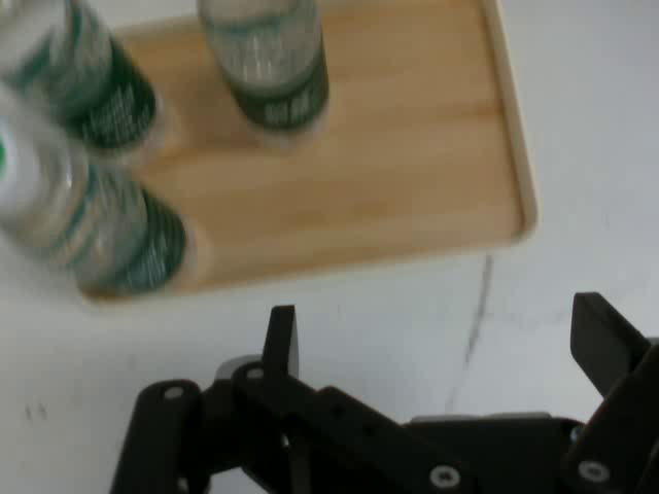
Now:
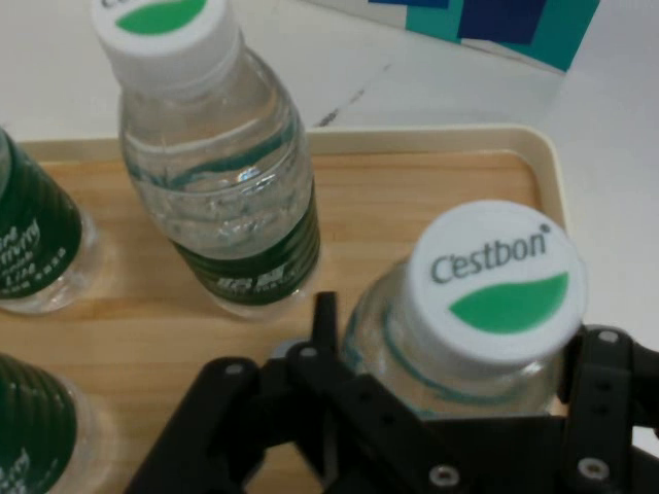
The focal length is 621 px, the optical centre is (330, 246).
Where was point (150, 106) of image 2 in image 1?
out of view
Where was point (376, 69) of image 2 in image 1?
out of view
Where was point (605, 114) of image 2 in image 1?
out of view
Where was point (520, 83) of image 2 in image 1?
out of view
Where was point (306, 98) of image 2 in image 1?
out of view
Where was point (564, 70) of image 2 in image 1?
out of view
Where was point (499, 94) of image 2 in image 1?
out of view
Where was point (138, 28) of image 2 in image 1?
out of view
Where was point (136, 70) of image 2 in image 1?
out of view
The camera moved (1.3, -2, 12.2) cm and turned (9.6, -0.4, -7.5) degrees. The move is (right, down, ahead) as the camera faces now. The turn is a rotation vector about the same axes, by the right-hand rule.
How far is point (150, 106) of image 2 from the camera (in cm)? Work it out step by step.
Same point in image 1: out of view, so can't triangulate
Depth ≈ 16.0 cm
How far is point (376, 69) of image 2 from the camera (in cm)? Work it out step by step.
Same point in image 1: out of view, so can't triangulate
Depth ≈ 36.1 cm
